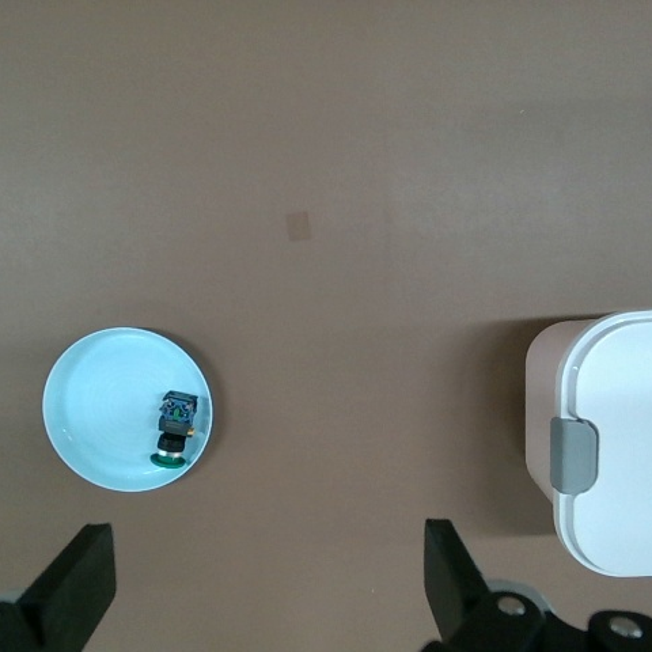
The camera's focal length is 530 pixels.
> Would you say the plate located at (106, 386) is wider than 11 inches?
nope
